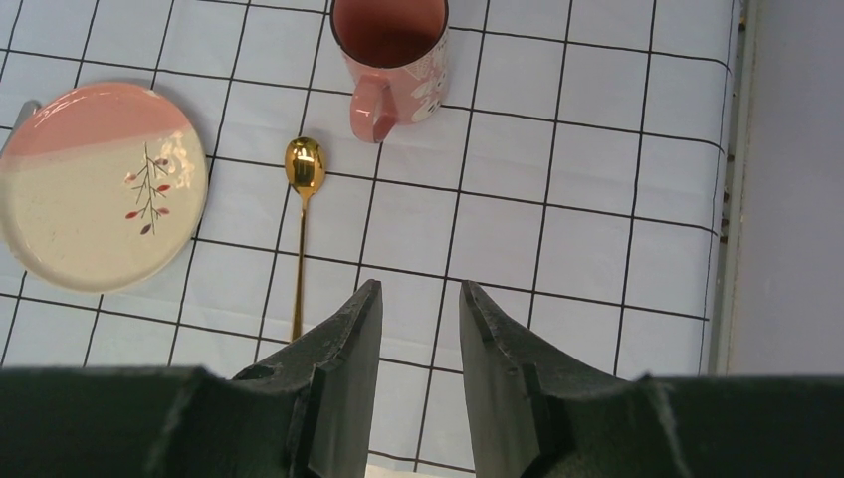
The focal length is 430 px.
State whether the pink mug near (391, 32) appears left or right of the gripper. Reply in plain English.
To center on the pink mug near (391, 32), the arm must translate left.
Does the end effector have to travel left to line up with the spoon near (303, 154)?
yes
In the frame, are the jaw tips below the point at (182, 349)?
No.
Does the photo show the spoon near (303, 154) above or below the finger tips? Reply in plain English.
The spoon near (303, 154) appears above the finger tips in the photo.
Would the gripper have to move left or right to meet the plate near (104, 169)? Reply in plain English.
The side of the gripper that the plate near (104, 169) is on is the left.
